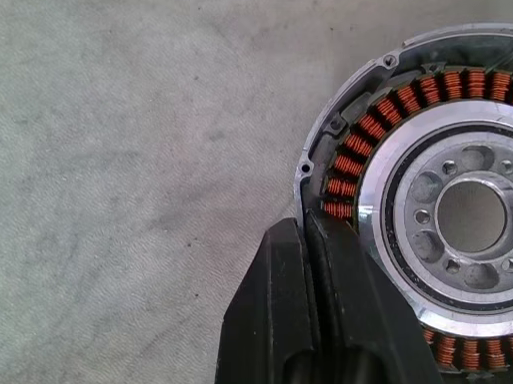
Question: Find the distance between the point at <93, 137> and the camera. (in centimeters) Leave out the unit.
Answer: 12.7

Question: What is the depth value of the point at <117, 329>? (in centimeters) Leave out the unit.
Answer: 12.2

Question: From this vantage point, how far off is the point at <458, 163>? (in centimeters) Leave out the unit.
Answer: 10.1

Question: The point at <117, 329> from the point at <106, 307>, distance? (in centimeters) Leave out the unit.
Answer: 0.8

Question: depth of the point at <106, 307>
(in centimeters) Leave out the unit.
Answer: 12.3

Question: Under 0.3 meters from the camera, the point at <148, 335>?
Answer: Yes.

